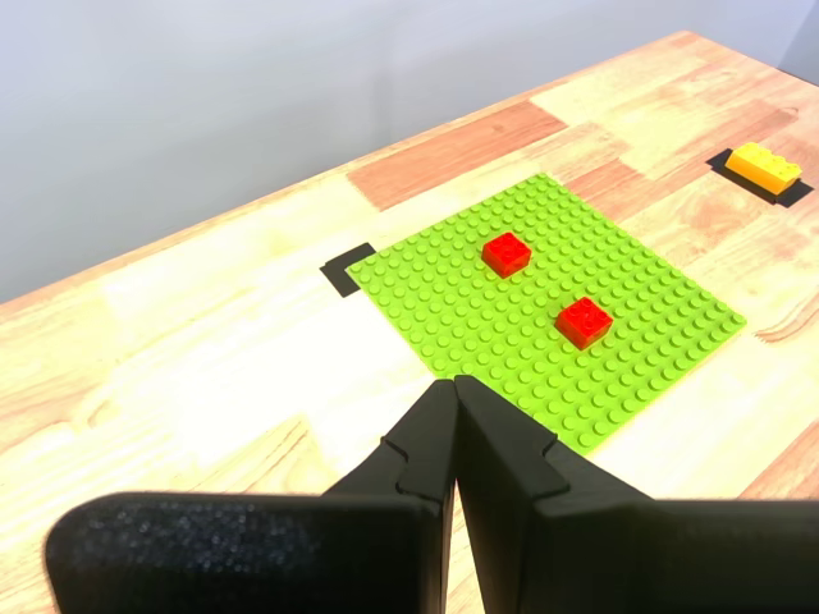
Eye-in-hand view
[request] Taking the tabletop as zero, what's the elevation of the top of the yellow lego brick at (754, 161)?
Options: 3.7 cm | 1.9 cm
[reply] 1.9 cm
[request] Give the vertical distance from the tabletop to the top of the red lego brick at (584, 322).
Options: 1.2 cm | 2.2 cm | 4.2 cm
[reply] 2.2 cm
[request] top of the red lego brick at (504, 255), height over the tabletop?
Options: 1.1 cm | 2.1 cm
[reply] 2.1 cm
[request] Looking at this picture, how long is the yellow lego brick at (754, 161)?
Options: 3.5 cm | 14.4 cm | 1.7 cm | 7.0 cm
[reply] 7.0 cm
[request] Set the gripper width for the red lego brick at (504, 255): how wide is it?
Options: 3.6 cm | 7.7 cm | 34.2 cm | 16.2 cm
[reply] 3.6 cm
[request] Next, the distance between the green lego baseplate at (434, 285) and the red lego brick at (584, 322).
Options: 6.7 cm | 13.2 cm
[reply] 13.2 cm
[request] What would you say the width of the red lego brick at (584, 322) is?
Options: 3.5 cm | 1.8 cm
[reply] 3.5 cm
